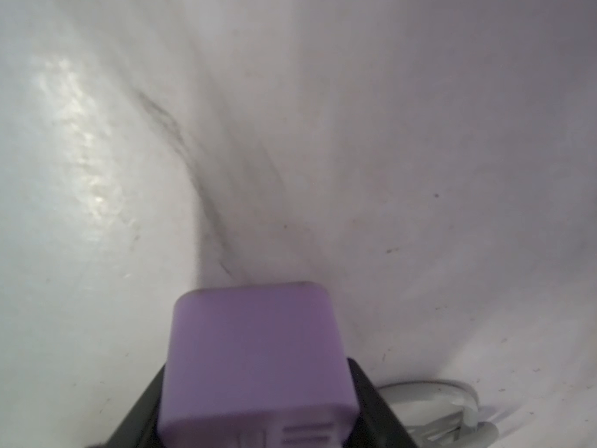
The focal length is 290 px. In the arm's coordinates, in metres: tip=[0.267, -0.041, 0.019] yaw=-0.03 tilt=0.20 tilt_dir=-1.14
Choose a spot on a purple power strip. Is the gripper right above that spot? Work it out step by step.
Purple power strip: pixel (253, 341)
Spot straight below the gripper: (263, 374)
Offset right in the image ≈ -0.003 m
Offset up in the image ≈ 0.029 m
Image right, in the arm's axes = (cos(yaw), sin(yaw)) = (cos(-0.03), sin(-0.03)) = (1.000, -0.030)
Image up, in the arm's axes = (-sin(yaw), cos(yaw)) = (0.030, 1.000)
Move = offset right × image right + offset up × image up = -0.003 × (1.000, -0.030) + 0.029 × (0.030, 1.000) = (-0.002, 0.029) m
New position = tip + move = (0.267, -0.041) + (-0.002, 0.029) = (0.265, -0.012) m
Distance to move = √((-0.002)² + 0.029²) = 0.029 m
Lined up (within 0.02 m)? 0.029 ≥ 0.02, so no
